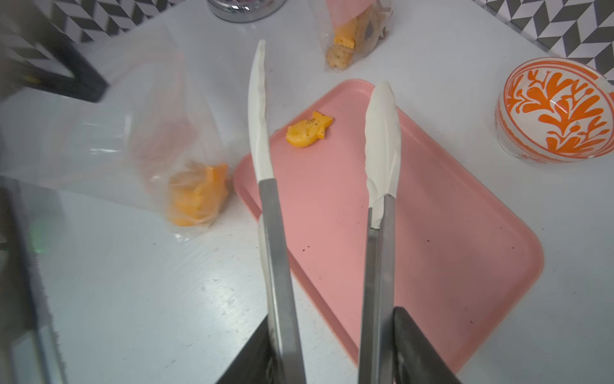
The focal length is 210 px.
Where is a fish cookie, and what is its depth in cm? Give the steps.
Position in the image: (309, 130)
Endpoints: (288, 142), (331, 117)
Size in the image = sqrt((331 - 288)^2 + (142 - 117)^2) = 50 px
Actual size ≈ 6.8 cm
Distance from the camera = focal length * actual size / size in the image = 210 * 6.8 / 50 = 28.6 cm
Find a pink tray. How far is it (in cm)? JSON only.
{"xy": [432, 249], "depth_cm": 23.6}
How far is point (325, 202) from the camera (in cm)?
26.0
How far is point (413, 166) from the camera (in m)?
0.270
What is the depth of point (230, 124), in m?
0.306
